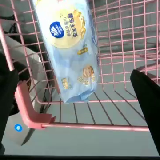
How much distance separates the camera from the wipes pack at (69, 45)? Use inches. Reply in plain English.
9.1 inches.
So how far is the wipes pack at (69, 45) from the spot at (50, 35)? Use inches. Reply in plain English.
approx 1.4 inches
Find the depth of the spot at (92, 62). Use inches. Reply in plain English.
Maybe 9.3 inches.
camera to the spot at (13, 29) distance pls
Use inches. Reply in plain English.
29.1 inches from the camera.
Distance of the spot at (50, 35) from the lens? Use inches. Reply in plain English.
Somewhere near 9.1 inches.
